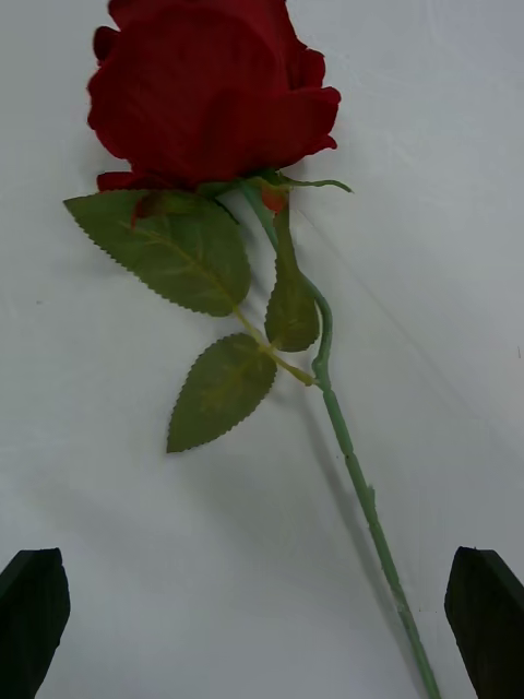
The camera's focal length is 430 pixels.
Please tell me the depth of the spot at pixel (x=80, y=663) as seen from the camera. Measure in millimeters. Approximately 169 mm
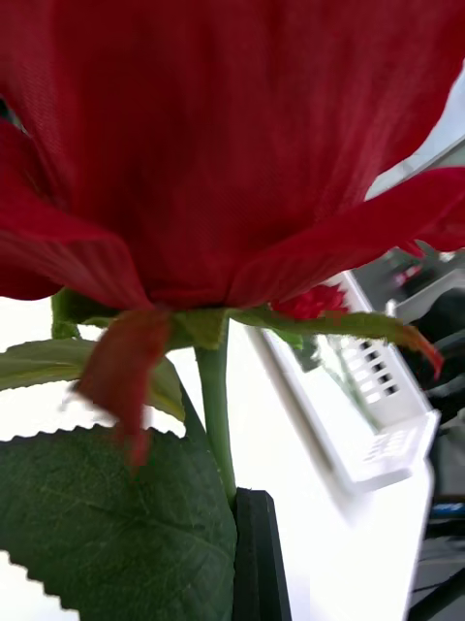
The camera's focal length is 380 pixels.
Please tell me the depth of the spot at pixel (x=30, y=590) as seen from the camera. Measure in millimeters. Approximately 253 mm
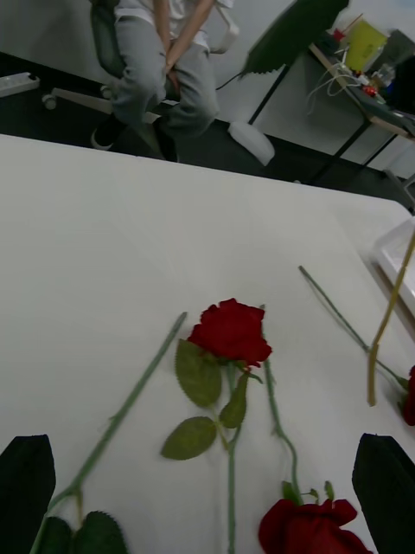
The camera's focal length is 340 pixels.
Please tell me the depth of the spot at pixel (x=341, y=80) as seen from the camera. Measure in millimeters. Approximately 1759 mm
